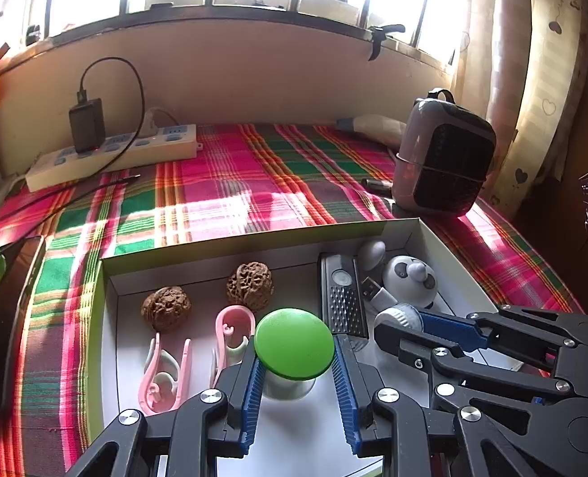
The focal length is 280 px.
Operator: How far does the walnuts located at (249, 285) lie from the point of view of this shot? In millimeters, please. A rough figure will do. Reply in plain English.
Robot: Approximately 148 mm.
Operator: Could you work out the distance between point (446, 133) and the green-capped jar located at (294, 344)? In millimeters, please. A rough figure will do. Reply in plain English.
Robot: Around 245 mm.
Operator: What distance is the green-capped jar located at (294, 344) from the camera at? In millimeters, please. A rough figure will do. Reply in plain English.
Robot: The green-capped jar located at (294, 344) sits about 101 mm away.
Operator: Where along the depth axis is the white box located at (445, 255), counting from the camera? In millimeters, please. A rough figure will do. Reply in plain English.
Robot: Roughly 193 mm from the viewpoint.
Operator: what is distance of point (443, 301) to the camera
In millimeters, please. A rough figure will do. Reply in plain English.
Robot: It's roughly 193 mm from the lens.
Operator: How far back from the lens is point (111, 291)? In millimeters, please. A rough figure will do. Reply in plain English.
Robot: About 143 mm.
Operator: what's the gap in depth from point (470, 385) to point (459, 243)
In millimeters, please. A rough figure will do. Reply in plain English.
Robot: by 184 mm
